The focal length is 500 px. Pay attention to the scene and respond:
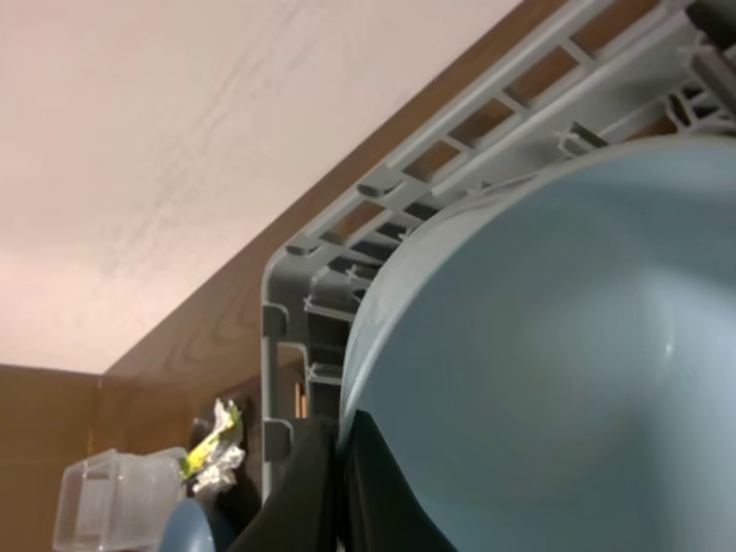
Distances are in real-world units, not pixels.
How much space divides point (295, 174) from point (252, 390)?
0.263 metres

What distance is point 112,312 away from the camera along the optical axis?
0.897 m

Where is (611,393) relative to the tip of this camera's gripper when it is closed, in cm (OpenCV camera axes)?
(8.0, 0.1, 6.0)

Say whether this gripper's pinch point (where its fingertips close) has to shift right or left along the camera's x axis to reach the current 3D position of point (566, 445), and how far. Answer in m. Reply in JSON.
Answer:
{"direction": "right", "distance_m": 0.068}

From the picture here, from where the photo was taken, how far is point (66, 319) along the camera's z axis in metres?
0.912

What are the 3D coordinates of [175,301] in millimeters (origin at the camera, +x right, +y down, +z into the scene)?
(-347, 46, 871)

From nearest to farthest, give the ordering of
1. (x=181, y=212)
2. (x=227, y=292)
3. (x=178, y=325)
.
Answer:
(x=181, y=212), (x=227, y=292), (x=178, y=325)

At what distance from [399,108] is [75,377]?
116.8cm

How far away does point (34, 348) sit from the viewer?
3.457 feet

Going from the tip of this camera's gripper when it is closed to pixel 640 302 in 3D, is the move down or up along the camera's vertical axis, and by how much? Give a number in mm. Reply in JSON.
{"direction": "up", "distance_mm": 27}

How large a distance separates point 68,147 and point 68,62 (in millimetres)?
119

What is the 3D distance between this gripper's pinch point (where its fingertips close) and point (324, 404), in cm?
31.7

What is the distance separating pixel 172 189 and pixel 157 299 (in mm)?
347

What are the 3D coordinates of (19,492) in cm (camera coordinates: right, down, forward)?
(-79.8, 49.7, 107.2)

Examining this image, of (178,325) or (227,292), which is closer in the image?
(227,292)

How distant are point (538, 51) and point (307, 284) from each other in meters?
0.260

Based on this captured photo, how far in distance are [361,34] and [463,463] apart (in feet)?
1.210

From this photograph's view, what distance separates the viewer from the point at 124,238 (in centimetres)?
67.0

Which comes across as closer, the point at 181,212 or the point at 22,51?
the point at 22,51

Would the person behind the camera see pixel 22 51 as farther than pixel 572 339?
Yes

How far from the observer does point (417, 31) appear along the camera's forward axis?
41.6 cm

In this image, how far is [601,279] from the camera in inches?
5.72

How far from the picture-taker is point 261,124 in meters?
0.496

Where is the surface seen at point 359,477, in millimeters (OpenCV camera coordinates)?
(-1, 29, 71)

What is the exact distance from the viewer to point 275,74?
44.1cm

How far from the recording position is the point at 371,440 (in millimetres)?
82

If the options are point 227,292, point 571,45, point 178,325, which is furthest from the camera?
point 178,325
